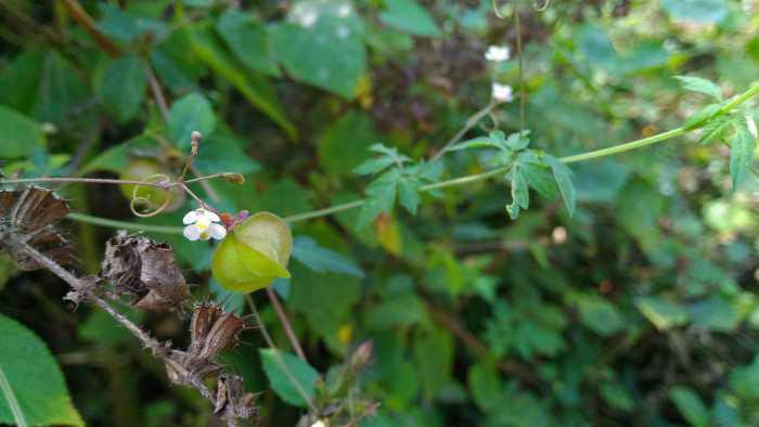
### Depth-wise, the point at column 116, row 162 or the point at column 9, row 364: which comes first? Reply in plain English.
Comparing how far the point at column 116, row 162 and the point at column 9, row 364 are from the camera, the nearer is the point at column 9, row 364.

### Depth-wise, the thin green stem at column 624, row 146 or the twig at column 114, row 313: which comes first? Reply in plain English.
Comparing how far the thin green stem at column 624, row 146 and the twig at column 114, row 313 are from the camera, the nearer is the twig.

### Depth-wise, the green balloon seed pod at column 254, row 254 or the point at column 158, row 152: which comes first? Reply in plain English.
Comparing how far the green balloon seed pod at column 254, row 254 and the point at column 158, row 152 are from the camera, the nearer is the green balloon seed pod at column 254, row 254.

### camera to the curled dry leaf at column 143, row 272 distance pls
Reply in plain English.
Along the camera's viewing axis, the curled dry leaf at column 143, row 272 is 17.8 cm out.

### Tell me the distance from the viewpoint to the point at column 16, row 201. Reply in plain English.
The depth of the point at column 16, row 201 is 20.0 cm.

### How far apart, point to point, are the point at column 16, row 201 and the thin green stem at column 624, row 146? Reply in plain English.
The direct distance between the point at column 16, row 201 and the thin green stem at column 624, row 146 works out to 21.7 cm.

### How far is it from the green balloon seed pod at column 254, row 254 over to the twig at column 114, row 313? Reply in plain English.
The distance separating the green balloon seed pod at column 254, row 254 and the twig at column 114, row 313 is roughly 4.5 cm.

